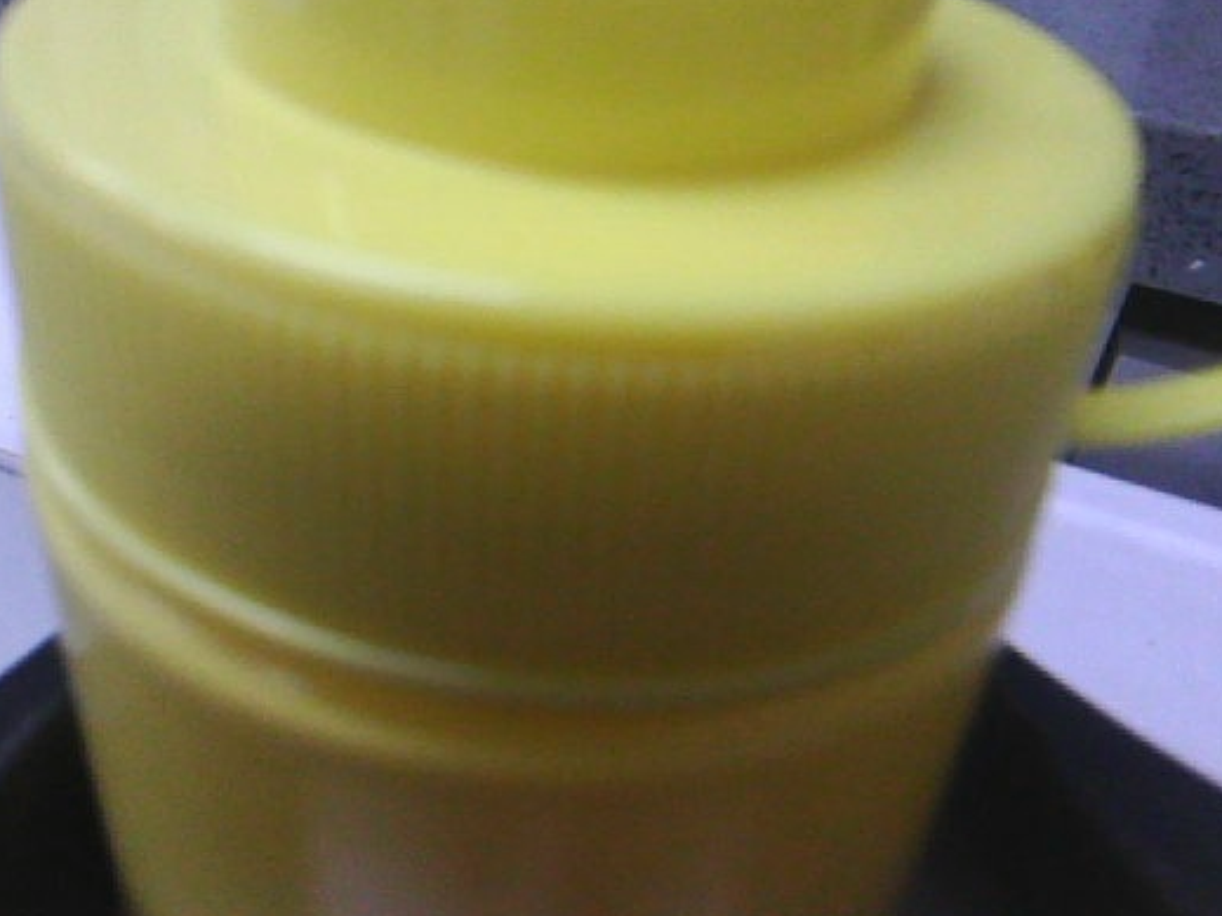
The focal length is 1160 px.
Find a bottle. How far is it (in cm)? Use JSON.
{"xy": [486, 658], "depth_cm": 4.5}
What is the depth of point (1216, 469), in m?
0.30
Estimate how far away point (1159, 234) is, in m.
0.27
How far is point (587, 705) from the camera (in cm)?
4.6
